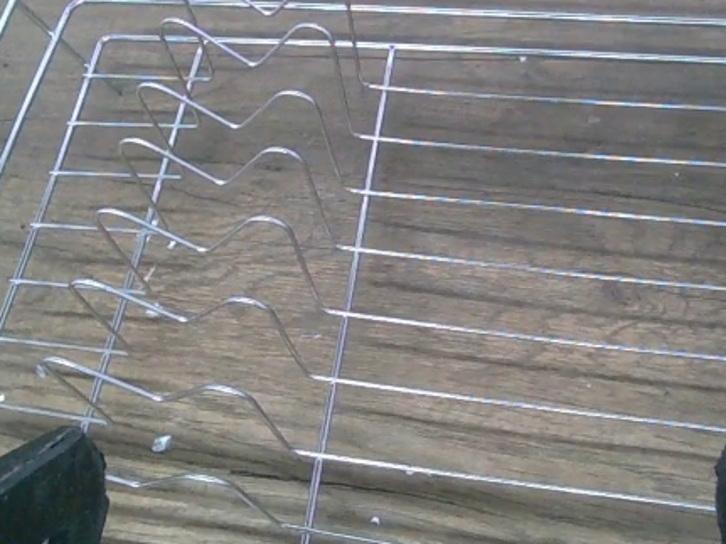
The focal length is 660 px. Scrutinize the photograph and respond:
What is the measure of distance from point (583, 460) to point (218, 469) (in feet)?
0.539

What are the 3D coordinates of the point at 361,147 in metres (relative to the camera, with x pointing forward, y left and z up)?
(0.354, 0.001, 0.068)

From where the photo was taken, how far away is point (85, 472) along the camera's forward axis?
0.310 feet

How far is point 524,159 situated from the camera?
0.336m

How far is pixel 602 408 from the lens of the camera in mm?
290

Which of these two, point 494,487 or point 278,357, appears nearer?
point 494,487

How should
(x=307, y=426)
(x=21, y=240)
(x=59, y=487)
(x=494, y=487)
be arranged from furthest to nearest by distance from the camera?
(x=21, y=240) > (x=307, y=426) > (x=494, y=487) > (x=59, y=487)

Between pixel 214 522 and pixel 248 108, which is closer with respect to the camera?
pixel 214 522

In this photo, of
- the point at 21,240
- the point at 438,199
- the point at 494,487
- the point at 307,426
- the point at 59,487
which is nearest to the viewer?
the point at 59,487

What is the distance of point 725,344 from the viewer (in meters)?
0.289

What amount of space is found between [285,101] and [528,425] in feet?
0.715

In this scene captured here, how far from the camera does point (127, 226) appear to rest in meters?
0.362

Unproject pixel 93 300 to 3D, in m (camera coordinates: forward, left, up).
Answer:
(0.351, 0.140, -0.014)

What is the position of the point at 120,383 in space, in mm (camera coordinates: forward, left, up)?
(328, 117, -53)

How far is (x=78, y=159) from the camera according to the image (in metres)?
0.383

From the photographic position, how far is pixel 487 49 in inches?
14.14

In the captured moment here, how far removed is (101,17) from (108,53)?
0.030m

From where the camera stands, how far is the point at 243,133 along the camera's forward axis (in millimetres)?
370

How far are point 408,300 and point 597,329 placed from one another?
0.090 meters

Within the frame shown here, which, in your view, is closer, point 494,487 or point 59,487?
point 59,487

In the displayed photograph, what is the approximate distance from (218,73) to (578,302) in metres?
0.243

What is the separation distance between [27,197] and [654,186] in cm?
34.1

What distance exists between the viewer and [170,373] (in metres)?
0.330
